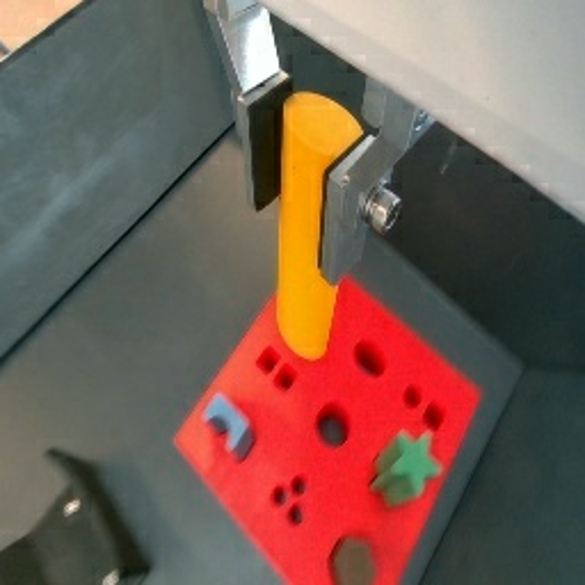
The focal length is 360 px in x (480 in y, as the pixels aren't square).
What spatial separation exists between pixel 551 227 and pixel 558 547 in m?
0.216

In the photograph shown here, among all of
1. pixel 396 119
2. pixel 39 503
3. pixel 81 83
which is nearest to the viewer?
pixel 396 119

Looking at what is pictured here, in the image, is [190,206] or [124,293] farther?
[190,206]

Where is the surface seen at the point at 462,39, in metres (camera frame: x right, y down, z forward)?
(0.031, -0.033, 0.062)

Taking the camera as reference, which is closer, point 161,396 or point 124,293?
point 161,396

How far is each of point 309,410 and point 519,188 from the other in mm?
270

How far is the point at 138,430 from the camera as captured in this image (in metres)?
0.425

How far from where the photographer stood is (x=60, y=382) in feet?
1.478

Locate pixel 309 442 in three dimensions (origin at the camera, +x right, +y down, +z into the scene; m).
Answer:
(0.024, 0.115, 0.365)

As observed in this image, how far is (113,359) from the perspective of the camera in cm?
45.8

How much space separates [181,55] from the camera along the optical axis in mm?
543

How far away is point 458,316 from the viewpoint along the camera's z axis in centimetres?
45.7

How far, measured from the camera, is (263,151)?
0.140 m

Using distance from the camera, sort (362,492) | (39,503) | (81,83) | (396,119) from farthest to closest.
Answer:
(81,83) > (39,503) > (362,492) > (396,119)

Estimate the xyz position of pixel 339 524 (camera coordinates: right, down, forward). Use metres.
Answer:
(0.051, 0.165, 0.337)

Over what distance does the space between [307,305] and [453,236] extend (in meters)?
0.323

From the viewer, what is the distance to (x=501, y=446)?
38.5 cm

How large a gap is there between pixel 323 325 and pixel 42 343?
450 mm

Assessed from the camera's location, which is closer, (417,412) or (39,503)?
(417,412)

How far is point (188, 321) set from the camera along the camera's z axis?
0.472 meters

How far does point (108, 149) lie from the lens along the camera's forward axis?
50.3 cm

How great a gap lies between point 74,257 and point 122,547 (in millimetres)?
297

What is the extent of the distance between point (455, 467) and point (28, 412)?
1.680ft
